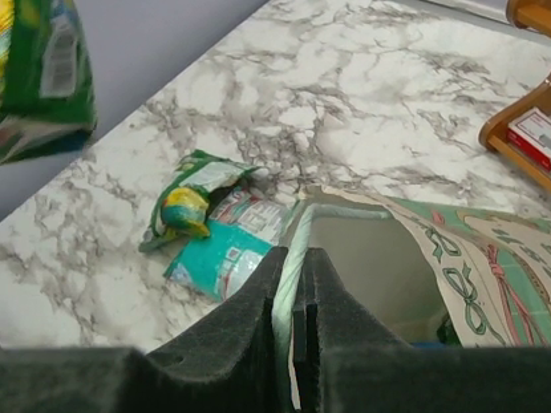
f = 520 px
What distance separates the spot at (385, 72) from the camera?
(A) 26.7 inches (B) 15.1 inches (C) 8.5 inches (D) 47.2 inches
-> A
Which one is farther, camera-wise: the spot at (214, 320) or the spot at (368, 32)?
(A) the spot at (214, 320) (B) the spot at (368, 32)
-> B
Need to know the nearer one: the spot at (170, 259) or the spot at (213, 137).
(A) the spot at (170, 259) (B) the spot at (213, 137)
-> A
